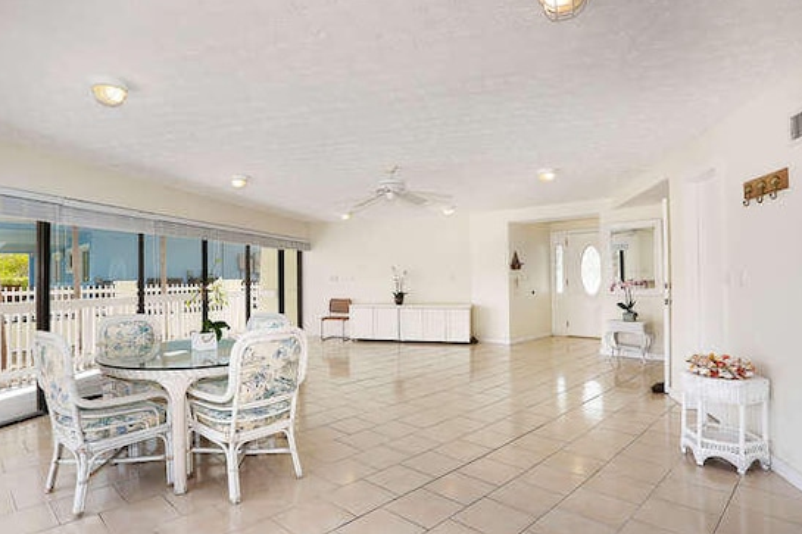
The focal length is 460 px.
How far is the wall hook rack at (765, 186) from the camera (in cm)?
278.5
